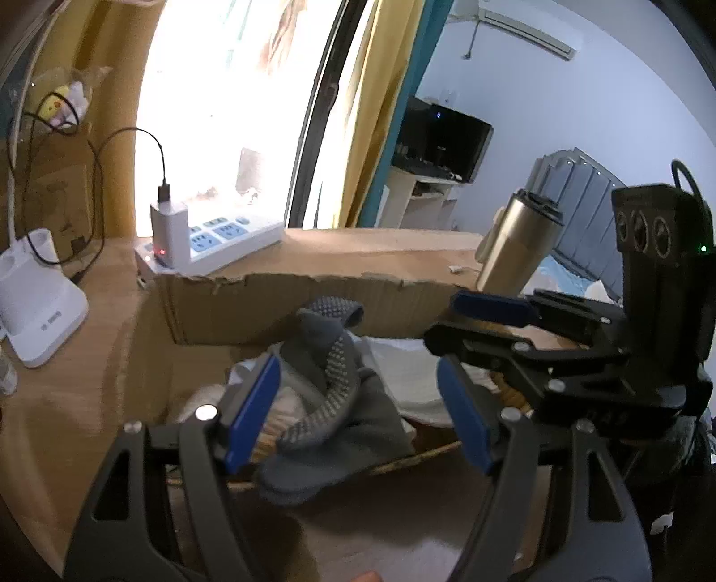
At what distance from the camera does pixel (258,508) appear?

11 cm.

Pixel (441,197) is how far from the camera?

151 cm.

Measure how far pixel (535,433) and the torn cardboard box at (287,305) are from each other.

17 cm.

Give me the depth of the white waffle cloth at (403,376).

18 cm.

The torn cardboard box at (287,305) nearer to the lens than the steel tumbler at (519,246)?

Yep.

